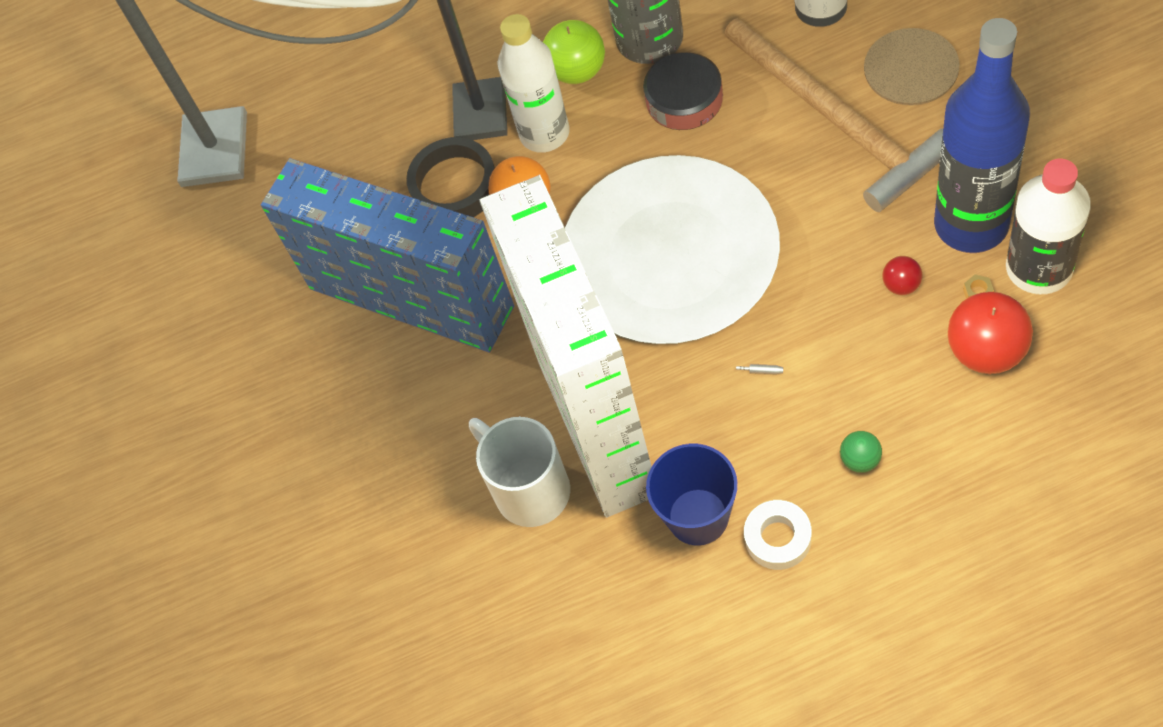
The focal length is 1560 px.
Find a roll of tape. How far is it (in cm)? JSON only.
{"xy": [445, 153], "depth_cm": 172.2}
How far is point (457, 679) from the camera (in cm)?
145.5
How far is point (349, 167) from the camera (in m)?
1.747
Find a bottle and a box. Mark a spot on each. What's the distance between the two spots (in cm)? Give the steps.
Bottle: pixel (531, 86), depth: about 161.7 cm
Box: pixel (571, 342), depth: about 125.4 cm
Offset across the image: about 27.2 cm
Depth offset = 161.7 - 125.4 = 36.3 cm
Total distance = sqrt(offset across the image^2 + depth offset^2) = sqrt(27.2^2 + 36.3^2) = 45.4 cm
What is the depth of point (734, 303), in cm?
158.0
